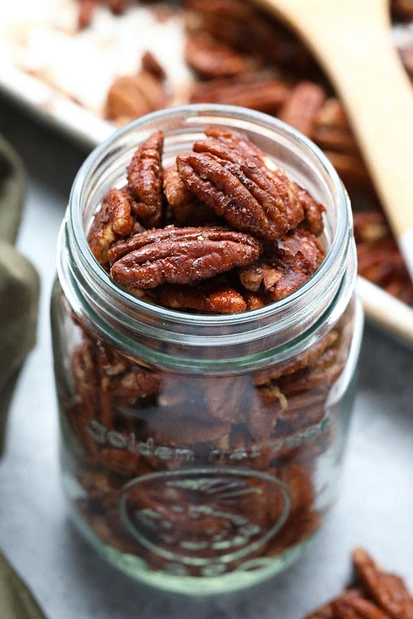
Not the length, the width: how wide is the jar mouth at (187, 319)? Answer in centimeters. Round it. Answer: 7 centimetres.
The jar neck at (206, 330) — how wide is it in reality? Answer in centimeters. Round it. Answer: 7 centimetres.
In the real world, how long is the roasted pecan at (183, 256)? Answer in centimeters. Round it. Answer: 4 centimetres.
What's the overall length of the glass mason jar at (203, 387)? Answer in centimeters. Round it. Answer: 13 centimetres.
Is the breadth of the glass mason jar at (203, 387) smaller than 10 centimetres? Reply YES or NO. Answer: YES.
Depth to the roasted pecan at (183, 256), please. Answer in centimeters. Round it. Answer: 32 centimetres.
